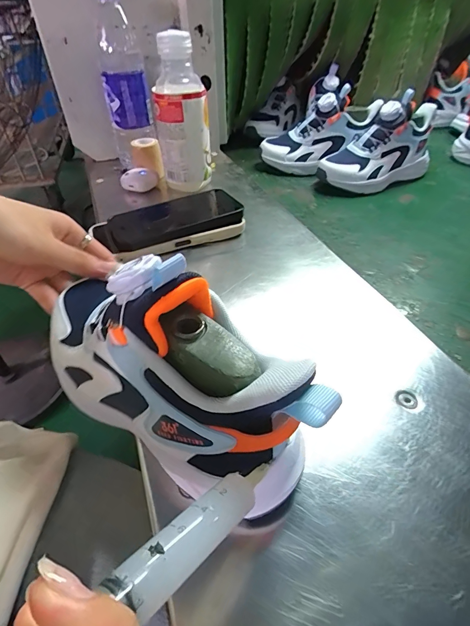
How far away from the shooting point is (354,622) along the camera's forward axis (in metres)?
0.157

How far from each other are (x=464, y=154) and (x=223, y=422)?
2.420 ft

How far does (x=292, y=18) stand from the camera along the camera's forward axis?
0.564 m

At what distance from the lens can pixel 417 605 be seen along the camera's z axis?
16.1 centimetres

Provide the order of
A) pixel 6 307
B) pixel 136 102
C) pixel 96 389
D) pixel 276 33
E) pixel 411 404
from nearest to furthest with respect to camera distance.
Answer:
pixel 96 389
pixel 411 404
pixel 136 102
pixel 276 33
pixel 6 307

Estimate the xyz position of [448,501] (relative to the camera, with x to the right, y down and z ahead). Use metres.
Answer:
(0.119, 0.105, 0.194)

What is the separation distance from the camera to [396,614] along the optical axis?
15.8 centimetres

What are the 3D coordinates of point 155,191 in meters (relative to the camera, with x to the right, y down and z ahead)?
(-0.115, -0.177, 0.510)

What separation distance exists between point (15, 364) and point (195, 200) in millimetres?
954

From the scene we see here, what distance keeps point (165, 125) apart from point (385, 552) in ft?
1.559

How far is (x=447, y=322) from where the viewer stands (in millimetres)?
339

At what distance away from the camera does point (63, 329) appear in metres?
0.238

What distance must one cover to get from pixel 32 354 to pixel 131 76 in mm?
959

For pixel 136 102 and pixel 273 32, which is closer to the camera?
pixel 136 102

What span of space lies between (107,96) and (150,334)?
494 mm

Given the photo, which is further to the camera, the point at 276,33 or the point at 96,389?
the point at 276,33

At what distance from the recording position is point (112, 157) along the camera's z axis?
568 mm

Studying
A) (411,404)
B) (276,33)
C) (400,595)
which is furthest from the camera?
(276,33)

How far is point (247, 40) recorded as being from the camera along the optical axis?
0.575 meters

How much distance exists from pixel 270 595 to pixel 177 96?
0.473 metres

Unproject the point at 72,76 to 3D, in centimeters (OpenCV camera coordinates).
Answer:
(-23.8, -34.7, 51.2)

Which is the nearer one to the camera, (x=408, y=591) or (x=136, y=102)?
(x=408, y=591)

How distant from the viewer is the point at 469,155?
63.8 centimetres
